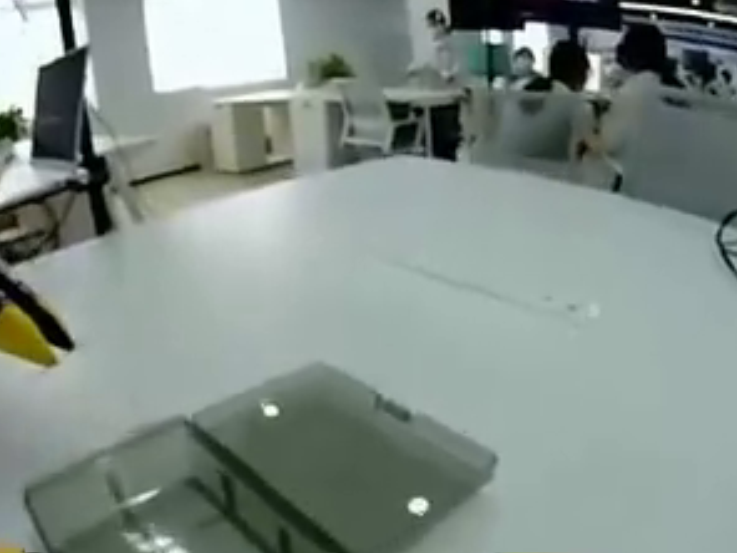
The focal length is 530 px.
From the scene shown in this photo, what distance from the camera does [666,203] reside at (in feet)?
3.214

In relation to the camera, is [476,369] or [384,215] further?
[384,215]

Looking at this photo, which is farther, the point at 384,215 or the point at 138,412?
the point at 384,215

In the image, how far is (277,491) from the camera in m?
0.252

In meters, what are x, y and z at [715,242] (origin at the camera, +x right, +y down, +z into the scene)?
(0.603, -0.071, 0.763)

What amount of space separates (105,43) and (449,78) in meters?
3.110

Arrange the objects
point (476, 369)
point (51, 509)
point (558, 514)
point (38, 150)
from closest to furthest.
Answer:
point (51, 509), point (558, 514), point (476, 369), point (38, 150)

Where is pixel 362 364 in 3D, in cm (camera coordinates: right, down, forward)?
(-0.5, 7.5, 44.9)

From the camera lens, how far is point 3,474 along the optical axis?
0.299 metres

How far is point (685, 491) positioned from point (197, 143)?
5.327m

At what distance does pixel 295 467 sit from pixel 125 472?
4.15 inches

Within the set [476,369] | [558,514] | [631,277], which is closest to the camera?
[558,514]

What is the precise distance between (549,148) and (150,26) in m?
4.145

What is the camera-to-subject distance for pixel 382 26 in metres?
6.309

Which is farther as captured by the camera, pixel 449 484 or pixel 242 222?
pixel 242 222

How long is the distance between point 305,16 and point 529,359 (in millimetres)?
6001

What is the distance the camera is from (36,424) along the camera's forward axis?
359 mm

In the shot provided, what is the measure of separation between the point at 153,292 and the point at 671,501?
1.886 feet

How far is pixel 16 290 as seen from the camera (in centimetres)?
33.3

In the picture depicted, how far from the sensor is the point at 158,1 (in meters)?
4.414

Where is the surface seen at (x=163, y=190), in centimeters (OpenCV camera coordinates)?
(-184.8, -81.7, 452.5)

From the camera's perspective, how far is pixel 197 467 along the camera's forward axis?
0.997 ft

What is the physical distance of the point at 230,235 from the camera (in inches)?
31.24
